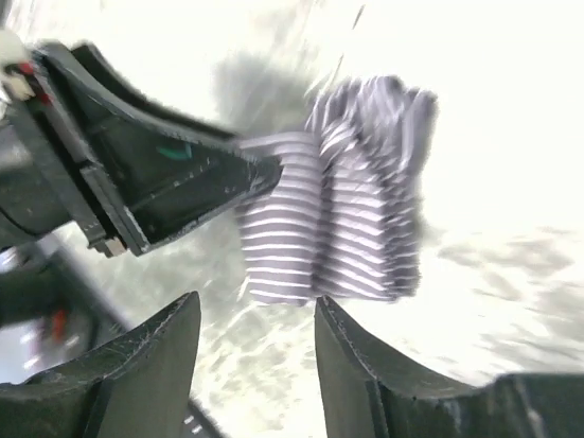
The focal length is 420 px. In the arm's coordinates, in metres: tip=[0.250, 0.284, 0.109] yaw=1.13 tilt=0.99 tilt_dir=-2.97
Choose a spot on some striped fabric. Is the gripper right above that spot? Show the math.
Striped fabric: pixel (336, 233)
Where the gripper would land: (378, 271)
Error right in the image: about -0.025 m
Error up in the image: about 0.019 m
Image right, in the arm's axes = (cos(yaw), sin(yaw)) = (cos(1.13), sin(1.13)) = (0.427, 0.904)
Image up, in the arm's axes = (-sin(yaw), cos(yaw)) = (-0.904, 0.427)
Move = error right * image right + error up * image up = -0.025 * (0.427, 0.904) + 0.019 * (-0.904, 0.427) = (-0.028, -0.014) m
Target = tip + move = (0.250, 0.284) + (-0.028, -0.014) = (0.222, 0.270) m
Length of the move = sqrt((-0.028)^2 + (-0.014)^2) = 0.031 m
Lined up (within 0.02 m)? 0.031 >= 0.02, so no
